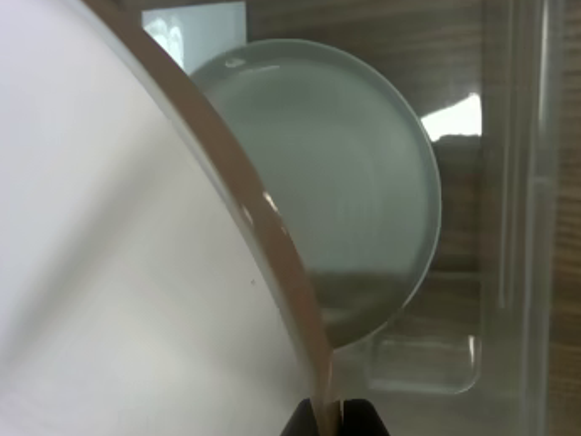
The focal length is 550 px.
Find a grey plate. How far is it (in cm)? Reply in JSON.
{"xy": [320, 118], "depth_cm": 34.3}
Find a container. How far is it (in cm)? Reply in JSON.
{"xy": [437, 0], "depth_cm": 31.8}
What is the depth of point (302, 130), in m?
0.35
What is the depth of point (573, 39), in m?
0.30
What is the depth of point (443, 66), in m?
0.32
